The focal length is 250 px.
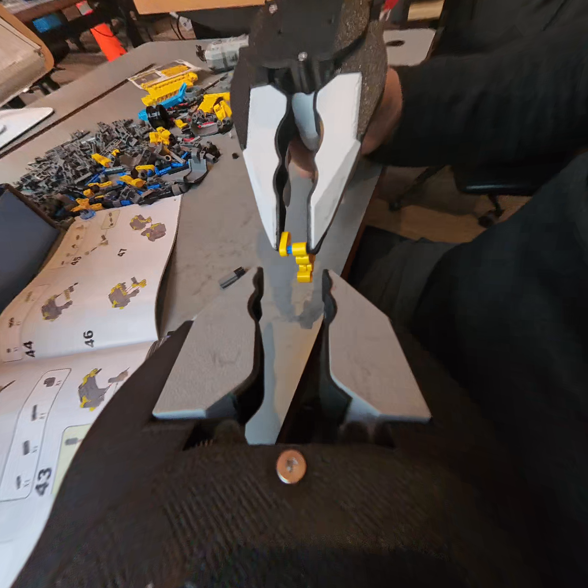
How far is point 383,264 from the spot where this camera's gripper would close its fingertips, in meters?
0.201

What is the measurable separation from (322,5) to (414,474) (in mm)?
226

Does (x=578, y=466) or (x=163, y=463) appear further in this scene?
(x=578, y=466)

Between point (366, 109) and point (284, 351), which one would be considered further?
point (284, 351)

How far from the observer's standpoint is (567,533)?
9.9cm

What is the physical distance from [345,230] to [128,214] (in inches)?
9.43

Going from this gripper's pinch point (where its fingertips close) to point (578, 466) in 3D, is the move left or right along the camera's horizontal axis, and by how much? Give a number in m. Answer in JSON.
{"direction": "right", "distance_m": 0.114}

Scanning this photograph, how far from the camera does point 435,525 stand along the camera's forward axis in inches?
1.67

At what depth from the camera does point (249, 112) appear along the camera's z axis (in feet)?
0.501

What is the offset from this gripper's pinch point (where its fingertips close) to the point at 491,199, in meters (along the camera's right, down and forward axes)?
(0.806, -0.370, 0.853)

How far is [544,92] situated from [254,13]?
685 mm

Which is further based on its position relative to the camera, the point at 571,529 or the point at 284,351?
the point at 284,351

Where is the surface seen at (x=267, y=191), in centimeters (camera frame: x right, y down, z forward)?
(-1.5, -6.0, 14.4)

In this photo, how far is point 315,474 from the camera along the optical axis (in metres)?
0.049

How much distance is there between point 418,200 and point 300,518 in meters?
1.372

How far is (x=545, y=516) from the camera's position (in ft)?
0.346

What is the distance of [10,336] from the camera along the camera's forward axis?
0.615 ft

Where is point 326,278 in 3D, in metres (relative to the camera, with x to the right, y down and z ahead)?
(0.016, -0.008, 0.122)

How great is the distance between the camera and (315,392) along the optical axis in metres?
0.163

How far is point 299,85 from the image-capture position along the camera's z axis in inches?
6.26

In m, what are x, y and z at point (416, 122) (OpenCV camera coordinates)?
(0.112, -0.156, 0.224)

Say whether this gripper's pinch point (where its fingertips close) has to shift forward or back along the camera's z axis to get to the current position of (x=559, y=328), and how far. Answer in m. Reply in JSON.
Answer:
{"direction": "back", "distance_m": 0.036}

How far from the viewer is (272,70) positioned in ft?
0.507

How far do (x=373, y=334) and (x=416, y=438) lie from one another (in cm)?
3.5

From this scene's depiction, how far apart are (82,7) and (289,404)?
2567 mm

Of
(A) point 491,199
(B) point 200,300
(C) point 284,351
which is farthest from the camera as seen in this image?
(A) point 491,199

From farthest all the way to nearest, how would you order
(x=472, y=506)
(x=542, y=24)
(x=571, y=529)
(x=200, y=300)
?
(x=542, y=24), (x=200, y=300), (x=571, y=529), (x=472, y=506)
